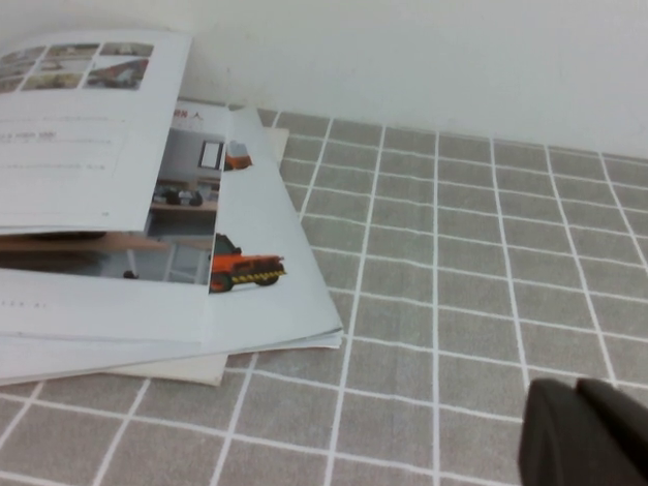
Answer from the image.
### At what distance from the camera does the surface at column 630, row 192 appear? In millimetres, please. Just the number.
519

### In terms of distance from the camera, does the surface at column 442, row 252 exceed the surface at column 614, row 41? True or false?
False

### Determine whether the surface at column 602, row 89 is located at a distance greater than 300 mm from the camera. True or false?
True

